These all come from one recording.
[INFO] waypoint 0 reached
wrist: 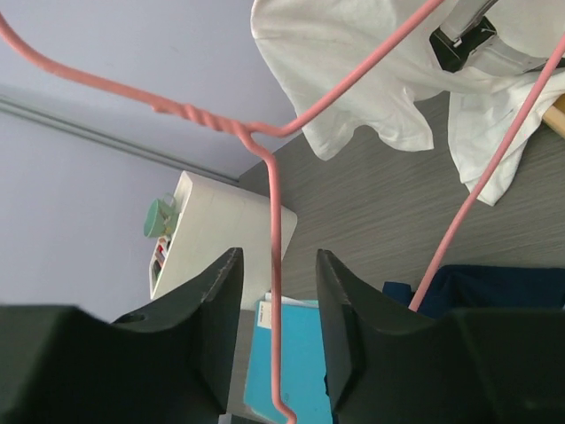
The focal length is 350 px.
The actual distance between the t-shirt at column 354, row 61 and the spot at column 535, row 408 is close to 0.38 m.
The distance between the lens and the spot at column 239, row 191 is 0.82 m.
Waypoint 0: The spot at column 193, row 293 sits 0.09 m from the camera.
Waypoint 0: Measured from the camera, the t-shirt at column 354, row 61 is 0.36 m away.
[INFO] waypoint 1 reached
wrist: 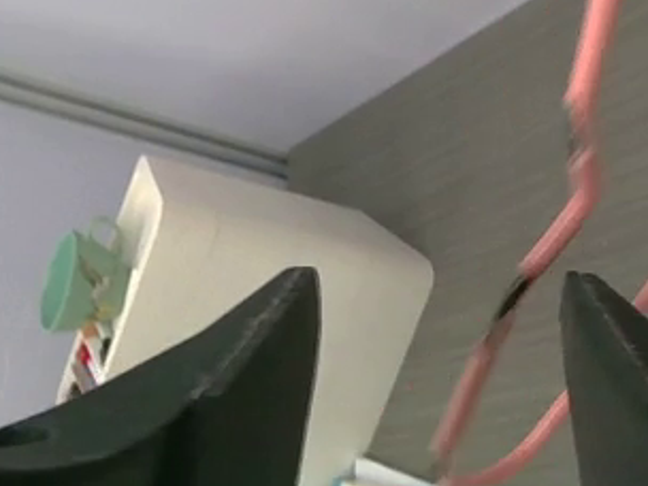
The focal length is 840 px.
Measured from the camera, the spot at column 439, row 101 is 0.87 m away.
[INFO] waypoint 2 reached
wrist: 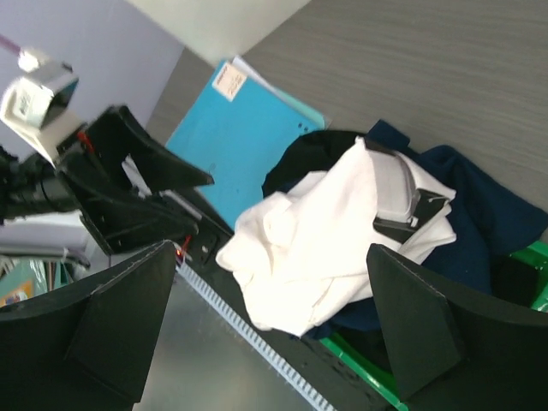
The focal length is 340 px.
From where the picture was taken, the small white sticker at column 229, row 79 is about 0.68 m away.
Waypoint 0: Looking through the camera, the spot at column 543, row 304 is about 0.37 m away.
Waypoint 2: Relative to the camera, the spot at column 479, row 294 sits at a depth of 0.09 m.
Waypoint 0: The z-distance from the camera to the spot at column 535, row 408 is 0.03 m.
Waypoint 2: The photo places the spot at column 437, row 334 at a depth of 0.08 m.
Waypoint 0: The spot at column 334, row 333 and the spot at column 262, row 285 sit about 0.79 m from each other.
